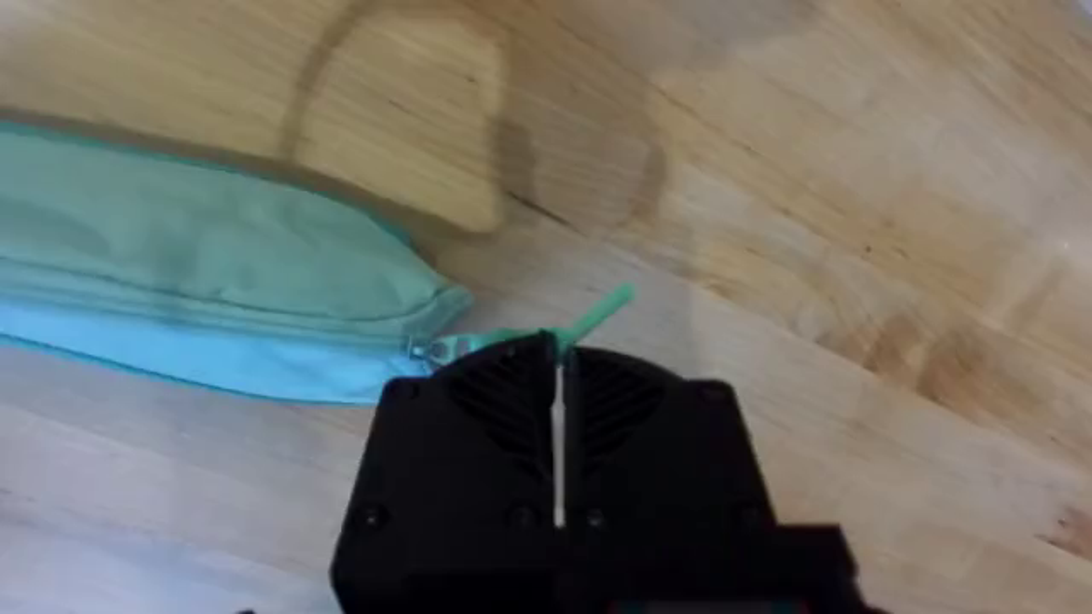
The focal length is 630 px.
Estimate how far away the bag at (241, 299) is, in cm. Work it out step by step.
Physical size: about 8.4 cm
Edge pixels: (222, 388), (267, 181)
Size in pixels = sqrt((267 - 222)^2 + (388 - 181)^2) = 212 px
Depth = focal length * physical size / size in pixels = 630 * 8.4 / 212 = 25.0 cm
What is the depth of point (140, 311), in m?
0.226
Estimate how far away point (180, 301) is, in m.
0.227
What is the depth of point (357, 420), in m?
0.290
